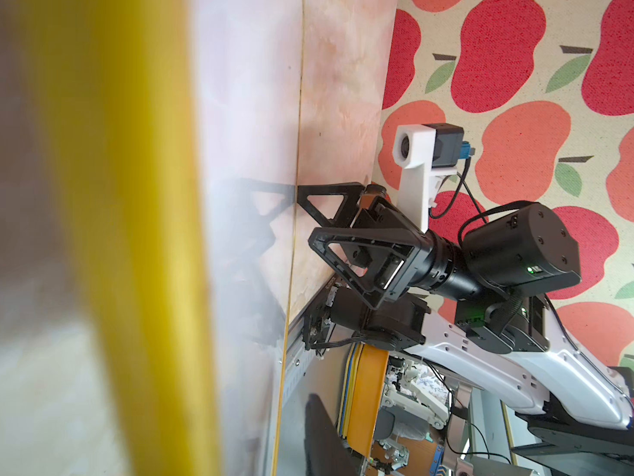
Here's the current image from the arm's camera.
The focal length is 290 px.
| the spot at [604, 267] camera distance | 63.8 cm |
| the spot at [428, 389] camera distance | 127.8 cm |
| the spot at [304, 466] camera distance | 62.2 cm |
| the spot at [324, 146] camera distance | 36.8 cm |
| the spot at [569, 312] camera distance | 67.9 cm |
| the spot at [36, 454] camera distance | 11.6 cm |
